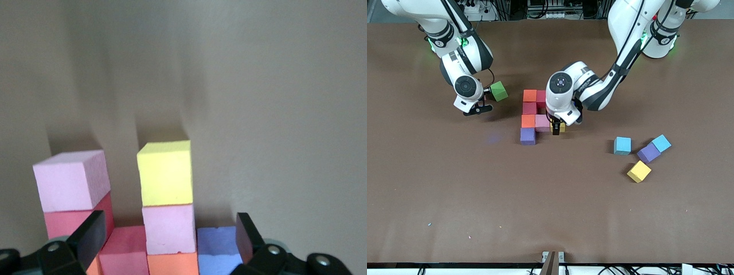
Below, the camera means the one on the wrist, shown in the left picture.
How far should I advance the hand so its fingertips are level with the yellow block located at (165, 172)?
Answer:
Close to 8.4 centimetres.
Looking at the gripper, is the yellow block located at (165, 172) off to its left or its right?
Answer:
Left, no doubt.
